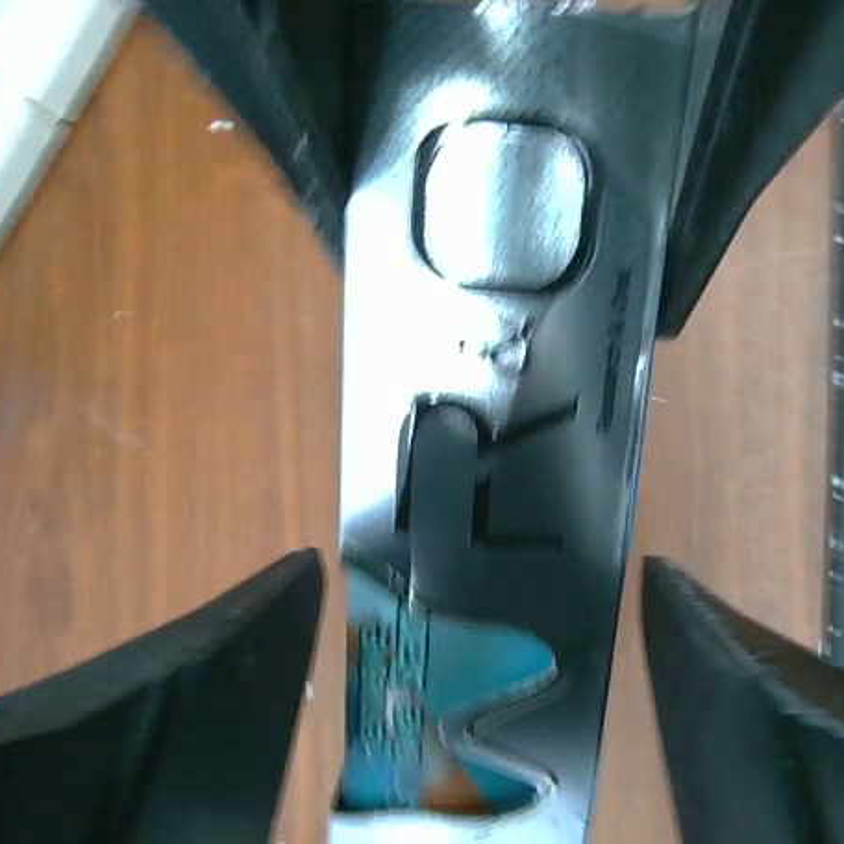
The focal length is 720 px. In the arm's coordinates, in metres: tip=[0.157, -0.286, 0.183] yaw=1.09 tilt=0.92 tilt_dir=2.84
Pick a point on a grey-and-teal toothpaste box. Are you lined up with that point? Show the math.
Grey-and-teal toothpaste box: pixel (489, 463)
Where the gripper would land, going straight down: (479, 569)
Gap right in the image ≈ 0.014 m
Gap up in the image ≈ 0.019 m
Image right, in the arm's axes = (cos(yaw), sin(yaw)) = (cos(1.09), sin(1.09)) = (0.462, 0.887)
Image up, in the arm's axes = (-sin(yaw), cos(yaw)) = (-0.887, 0.462)
Move = gap right × image right + gap up × image up = 0.014 × (0.462, 0.887) + 0.019 × (-0.887, 0.462) = (-0.010, 0.021) m
Target = tip + move = (0.157, -0.286) + (-0.010, 0.021) = (0.147, -0.265) m
Length of the move = √((-0.010)² + 0.021²) = 0.023 m
Lined up (within 0.02 m)? 0.023 ≥ 0.02, so no
